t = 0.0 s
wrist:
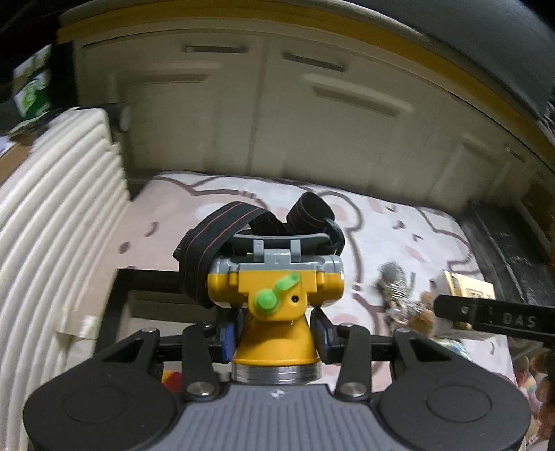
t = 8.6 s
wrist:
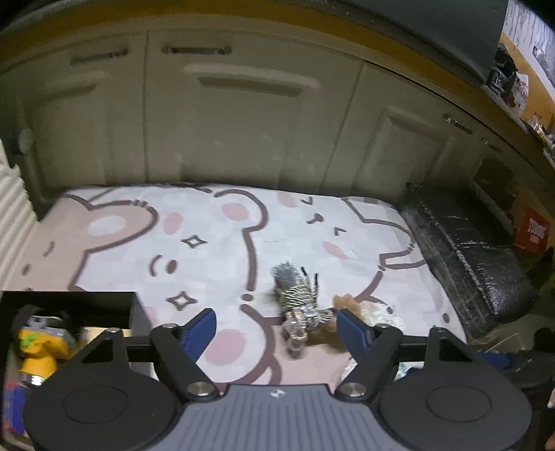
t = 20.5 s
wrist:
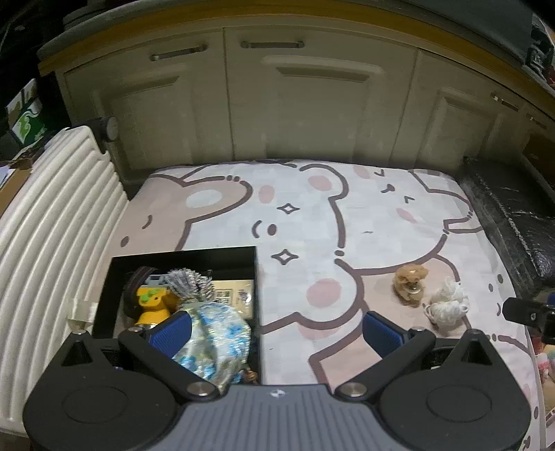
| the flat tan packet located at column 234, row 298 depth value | 28.8 centimeters. |
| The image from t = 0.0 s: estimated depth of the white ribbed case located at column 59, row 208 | 22.0 centimeters. |
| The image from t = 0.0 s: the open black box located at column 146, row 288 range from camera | 27.9 centimeters. |
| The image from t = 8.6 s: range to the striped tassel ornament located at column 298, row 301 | 30.2 centimeters. |
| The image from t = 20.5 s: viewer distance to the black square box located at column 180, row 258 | 29.6 centimeters. |
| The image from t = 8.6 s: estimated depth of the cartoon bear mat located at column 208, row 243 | 38.2 centimeters. |
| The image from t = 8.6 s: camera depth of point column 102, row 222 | 35.6 centimeters. |
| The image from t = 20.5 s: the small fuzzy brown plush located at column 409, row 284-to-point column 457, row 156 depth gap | 14.2 centimeters. |
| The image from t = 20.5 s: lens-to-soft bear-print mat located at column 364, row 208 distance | 43.6 centimeters. |
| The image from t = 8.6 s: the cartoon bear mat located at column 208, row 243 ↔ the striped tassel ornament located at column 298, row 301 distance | 16.8 centimeters. |
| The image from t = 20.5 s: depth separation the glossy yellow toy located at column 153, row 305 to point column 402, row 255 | 11.4 centimeters. |
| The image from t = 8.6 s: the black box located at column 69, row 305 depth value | 20.9 centimeters. |
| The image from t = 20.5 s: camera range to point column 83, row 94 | 34.1 centimeters. |
